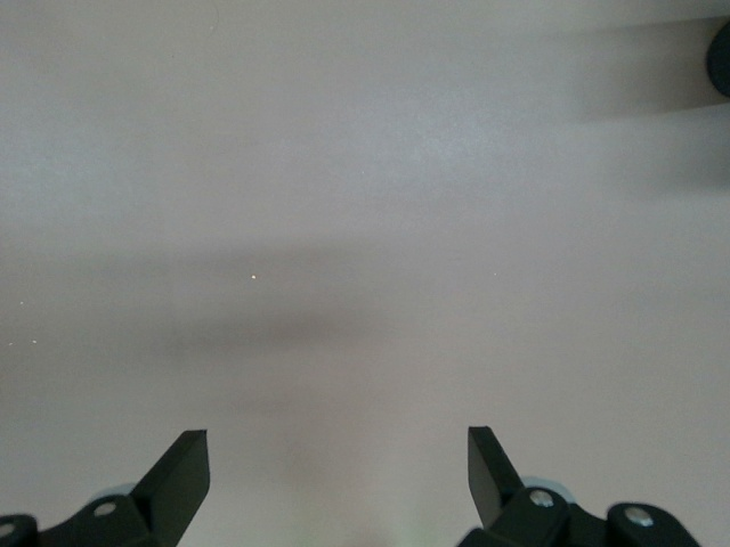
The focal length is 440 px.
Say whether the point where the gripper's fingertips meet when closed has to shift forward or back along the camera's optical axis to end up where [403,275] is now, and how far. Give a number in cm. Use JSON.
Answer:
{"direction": "forward", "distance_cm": 40.7}

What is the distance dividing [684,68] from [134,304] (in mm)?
745

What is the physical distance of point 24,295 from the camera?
1.896ft

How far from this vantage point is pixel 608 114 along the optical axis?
531mm

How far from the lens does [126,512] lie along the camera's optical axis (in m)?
0.103

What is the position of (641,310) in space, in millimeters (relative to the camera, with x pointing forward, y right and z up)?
(578, 361, -47)

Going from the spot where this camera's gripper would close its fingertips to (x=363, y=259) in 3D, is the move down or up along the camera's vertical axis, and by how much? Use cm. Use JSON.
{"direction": "up", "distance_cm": 8.0}

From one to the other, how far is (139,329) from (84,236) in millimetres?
139

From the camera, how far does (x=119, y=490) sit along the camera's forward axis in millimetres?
626

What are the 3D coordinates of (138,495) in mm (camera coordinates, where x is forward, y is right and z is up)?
(112, -59, -56)

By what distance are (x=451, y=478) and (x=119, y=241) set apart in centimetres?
55.6

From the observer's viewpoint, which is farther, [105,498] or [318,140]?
[318,140]

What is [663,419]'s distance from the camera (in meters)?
0.609

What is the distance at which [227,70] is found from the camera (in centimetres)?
52.3

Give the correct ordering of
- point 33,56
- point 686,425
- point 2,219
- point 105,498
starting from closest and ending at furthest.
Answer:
point 105,498 → point 33,56 → point 2,219 → point 686,425

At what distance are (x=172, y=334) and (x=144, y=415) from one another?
12.9cm

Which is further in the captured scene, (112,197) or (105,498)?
(112,197)

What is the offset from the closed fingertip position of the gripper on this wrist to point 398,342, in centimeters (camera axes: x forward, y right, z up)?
(42.5, 5.2, -3.0)

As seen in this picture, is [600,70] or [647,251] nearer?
[600,70]

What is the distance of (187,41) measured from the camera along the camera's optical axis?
1.695 ft

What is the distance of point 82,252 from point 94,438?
0.874ft

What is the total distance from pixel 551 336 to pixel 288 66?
1.568ft

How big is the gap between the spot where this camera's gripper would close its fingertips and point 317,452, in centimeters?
50.0

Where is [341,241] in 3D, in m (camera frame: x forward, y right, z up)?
(0.563, -0.033, 0.044)

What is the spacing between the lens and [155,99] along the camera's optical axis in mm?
530

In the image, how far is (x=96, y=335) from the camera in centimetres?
58.9

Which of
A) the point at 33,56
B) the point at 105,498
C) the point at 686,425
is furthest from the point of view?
the point at 686,425
